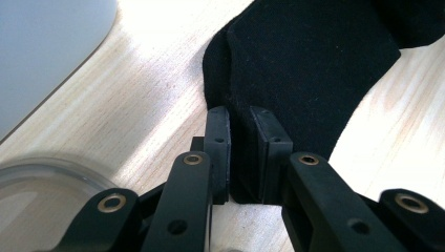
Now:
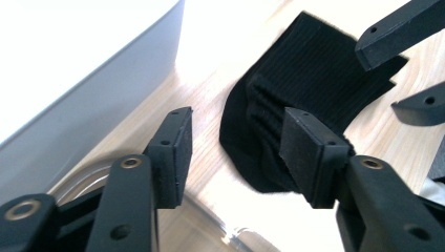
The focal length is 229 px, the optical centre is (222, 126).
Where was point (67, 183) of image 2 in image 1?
out of view
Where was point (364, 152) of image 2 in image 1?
[391, 129]
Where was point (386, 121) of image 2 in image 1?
[418, 85]
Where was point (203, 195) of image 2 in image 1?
hidden
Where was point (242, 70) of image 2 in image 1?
[222, 24]
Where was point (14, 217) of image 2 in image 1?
on the gripper
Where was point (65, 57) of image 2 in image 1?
out of view
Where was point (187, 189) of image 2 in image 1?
hidden
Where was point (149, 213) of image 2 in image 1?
on the gripper
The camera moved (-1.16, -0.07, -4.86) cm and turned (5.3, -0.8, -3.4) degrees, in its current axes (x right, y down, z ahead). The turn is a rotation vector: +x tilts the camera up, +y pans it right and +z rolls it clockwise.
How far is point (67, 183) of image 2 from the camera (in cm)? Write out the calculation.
In image 1: out of view, so can't triangulate
Depth by eye ≈ 12.8 cm
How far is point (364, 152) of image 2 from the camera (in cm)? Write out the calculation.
In image 1: (391, 129)
Lens distortion: small
Without the rotation = (391, 129) rotated by (-5.3, 0.8, 3.4) degrees = (396, 161)
Parallax in x = 396 - 364 = 32 px
Pixels from centre = 396 - 222 = 174 px
Depth = (focal length · move right - pixels from centre · move ahead) / parallax = (229 · (-1.16) - 174 · (-4.86)) / 32 = (-265.64 - (-845.64)) / 32 = 580 / 32 = 18.1 cm
